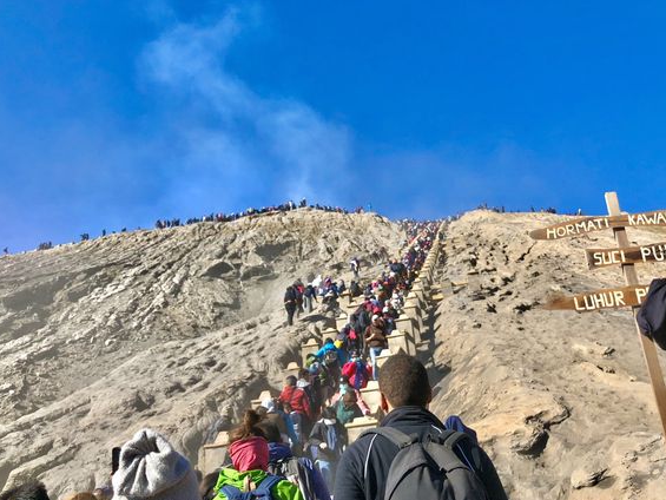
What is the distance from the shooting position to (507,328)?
13.3m

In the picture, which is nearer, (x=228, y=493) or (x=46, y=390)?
(x=228, y=493)

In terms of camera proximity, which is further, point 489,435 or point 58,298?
point 58,298

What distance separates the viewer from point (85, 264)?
35855mm

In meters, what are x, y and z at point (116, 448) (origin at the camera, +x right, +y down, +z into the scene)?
(-1.25, 1.14, 3.00)

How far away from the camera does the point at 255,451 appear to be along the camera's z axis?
3123 mm

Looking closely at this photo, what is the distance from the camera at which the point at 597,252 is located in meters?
5.71

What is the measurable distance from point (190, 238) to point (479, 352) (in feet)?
110

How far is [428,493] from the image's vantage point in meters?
2.09

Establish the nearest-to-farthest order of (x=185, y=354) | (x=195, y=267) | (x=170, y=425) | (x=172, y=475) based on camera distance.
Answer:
1. (x=172, y=475)
2. (x=170, y=425)
3. (x=185, y=354)
4. (x=195, y=267)

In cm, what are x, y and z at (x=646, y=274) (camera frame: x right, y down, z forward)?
(1167, 90, 2002)

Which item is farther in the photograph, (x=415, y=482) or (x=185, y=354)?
(x=185, y=354)

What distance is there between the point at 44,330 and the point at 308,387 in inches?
842

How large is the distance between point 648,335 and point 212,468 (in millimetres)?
5730

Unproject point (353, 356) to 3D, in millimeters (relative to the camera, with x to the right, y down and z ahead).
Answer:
(468, 2518, 12481)

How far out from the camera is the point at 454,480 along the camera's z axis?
83.5 inches

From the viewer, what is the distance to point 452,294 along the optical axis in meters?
19.3

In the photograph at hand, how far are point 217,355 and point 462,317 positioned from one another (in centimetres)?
786

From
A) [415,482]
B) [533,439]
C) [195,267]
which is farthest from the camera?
[195,267]

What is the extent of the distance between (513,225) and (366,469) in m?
32.9

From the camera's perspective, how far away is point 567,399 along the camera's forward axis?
7.96m

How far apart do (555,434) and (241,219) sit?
40.9 m

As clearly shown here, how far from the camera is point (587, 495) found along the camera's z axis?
5.70 meters
